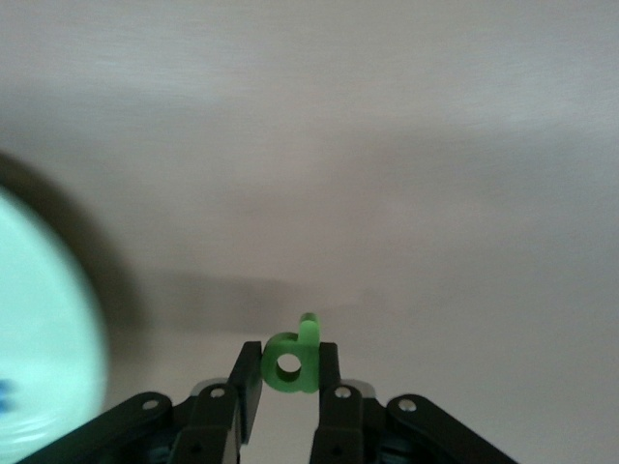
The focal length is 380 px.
Operator: In this picture, how far from the camera is the surface at (473, 184) (cm)? Leave out the unit.
Robot: 17.5
Operator: How far apart are the surface at (229, 18) and the surface at (44, 435) in real space, point to point (cm)? Leave out the unit.
Robot: 25.1
Operator: Where in the image do you see the green plate, and how far from the camera (in cm)?
Robot: (39, 339), 20.8 centimetres
